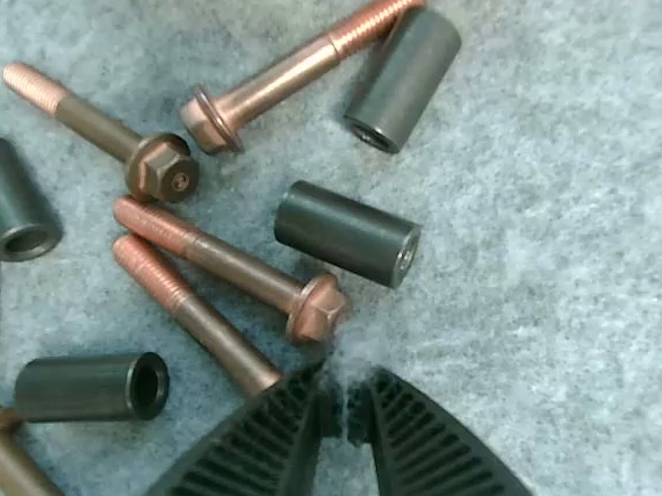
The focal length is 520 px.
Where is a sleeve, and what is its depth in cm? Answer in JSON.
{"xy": [346, 234], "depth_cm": 12.4}
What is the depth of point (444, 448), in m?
0.097
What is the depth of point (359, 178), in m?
0.146
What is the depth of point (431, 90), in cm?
14.1
